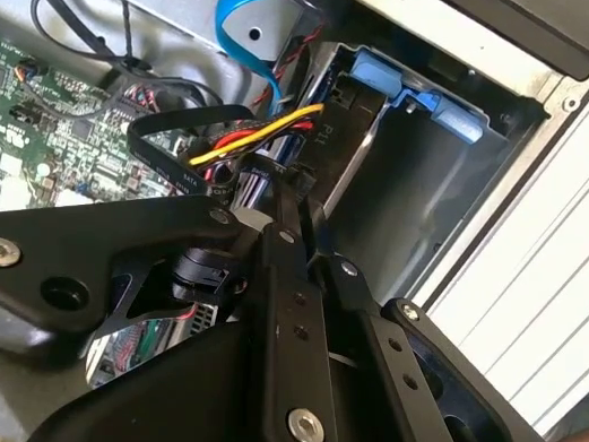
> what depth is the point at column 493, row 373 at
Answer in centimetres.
40.4cm
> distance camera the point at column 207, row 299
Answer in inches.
4.2in
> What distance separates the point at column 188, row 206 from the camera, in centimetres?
10.7cm
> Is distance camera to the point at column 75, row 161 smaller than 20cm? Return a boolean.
false
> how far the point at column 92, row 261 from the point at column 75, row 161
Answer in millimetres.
251mm
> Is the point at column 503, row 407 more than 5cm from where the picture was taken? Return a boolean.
true
